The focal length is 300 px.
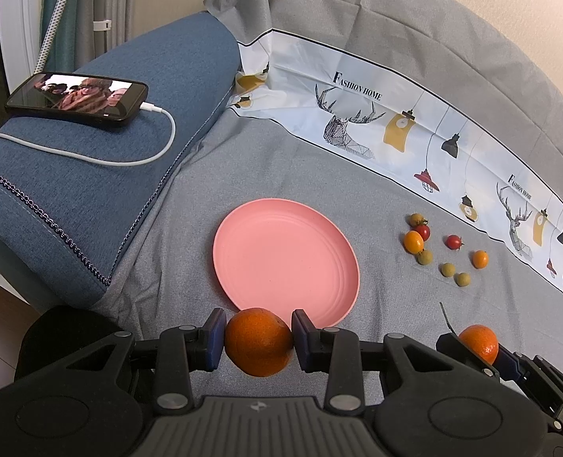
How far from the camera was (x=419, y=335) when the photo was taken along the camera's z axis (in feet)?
1.26

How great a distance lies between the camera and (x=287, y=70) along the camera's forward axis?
61.5cm

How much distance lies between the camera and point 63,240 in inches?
7.28

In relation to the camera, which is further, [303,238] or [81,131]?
[303,238]

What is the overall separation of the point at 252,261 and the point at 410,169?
470 mm

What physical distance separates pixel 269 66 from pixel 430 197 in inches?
17.88

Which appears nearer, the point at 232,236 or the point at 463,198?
the point at 232,236

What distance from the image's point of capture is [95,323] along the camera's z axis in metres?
0.23

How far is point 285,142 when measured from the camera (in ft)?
1.78

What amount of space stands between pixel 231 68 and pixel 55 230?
45.1 cm

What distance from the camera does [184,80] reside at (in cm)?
35.4

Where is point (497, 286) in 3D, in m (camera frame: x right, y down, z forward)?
(0.480, 0.119, 0.511)

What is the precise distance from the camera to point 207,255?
350 millimetres

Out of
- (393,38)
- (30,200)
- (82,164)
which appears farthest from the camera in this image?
(393,38)

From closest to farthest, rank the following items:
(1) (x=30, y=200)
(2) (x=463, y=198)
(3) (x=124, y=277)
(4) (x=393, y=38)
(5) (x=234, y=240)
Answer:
1. (1) (x=30, y=200)
2. (3) (x=124, y=277)
3. (5) (x=234, y=240)
4. (4) (x=393, y=38)
5. (2) (x=463, y=198)

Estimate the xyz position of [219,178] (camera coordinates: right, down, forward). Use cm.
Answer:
(-9.3, -7.6, 43.5)

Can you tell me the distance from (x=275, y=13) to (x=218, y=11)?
5.19 inches

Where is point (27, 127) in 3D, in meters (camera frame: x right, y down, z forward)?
(-0.237, -0.101, 0.189)

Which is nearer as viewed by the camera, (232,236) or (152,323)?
(152,323)

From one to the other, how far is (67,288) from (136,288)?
0.10 metres

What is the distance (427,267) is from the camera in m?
0.47

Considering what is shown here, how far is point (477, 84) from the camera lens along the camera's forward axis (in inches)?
21.83

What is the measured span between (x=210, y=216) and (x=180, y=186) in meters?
0.06
